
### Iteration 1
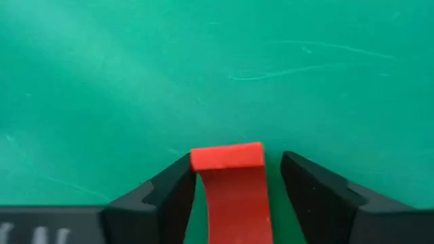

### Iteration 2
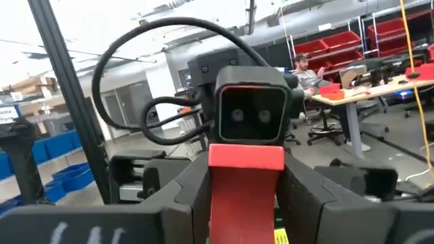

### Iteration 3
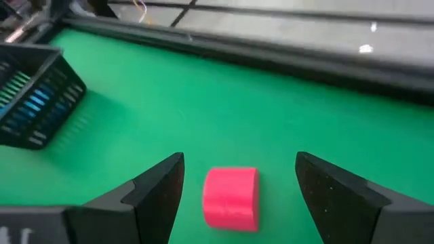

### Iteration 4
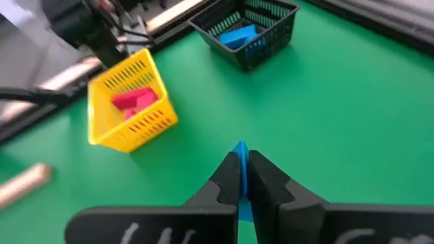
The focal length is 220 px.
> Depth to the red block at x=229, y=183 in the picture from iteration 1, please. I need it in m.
about 0.09 m
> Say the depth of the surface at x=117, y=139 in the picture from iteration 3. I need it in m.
about 0.21 m
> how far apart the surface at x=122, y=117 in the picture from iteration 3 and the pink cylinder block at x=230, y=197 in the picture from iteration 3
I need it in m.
about 0.15 m
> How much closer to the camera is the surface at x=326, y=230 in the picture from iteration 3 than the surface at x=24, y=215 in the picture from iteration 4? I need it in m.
0.24 m
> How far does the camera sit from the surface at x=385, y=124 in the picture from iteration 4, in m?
about 0.22 m
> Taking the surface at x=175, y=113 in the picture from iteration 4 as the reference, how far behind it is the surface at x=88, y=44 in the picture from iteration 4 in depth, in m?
about 0.10 m
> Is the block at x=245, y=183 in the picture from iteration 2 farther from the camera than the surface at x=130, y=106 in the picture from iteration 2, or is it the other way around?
the surface at x=130, y=106 in the picture from iteration 2
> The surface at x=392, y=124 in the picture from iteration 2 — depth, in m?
about 3.05 m
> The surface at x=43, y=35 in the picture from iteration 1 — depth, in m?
about 0.14 m
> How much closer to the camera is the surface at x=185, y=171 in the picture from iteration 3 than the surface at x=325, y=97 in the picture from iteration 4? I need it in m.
0.09 m
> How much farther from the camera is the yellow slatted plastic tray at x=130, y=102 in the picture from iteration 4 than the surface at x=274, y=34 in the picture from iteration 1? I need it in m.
0.24 m
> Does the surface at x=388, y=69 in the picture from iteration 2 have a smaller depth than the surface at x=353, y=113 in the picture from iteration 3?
no
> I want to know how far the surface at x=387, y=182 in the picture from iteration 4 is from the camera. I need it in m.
about 0.19 m
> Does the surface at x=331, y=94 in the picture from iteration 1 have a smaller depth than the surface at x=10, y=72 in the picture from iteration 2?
yes
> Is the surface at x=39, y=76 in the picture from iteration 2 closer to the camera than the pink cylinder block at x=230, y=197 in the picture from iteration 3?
no
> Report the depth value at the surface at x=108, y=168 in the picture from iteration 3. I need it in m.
about 0.20 m
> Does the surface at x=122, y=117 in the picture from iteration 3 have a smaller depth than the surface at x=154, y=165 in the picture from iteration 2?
no
